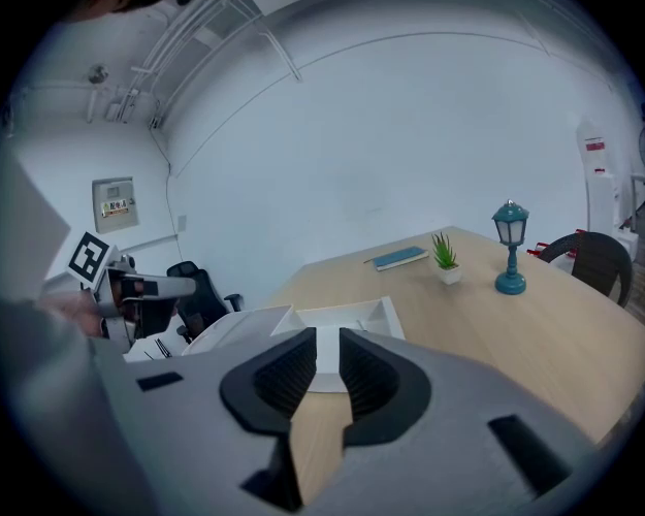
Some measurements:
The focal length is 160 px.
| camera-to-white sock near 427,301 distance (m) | Not in this picture. |
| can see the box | True. |
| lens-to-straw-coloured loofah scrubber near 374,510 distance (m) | Straw-coloured loofah scrubber not visible. |
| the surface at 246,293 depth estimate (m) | 1.437 |
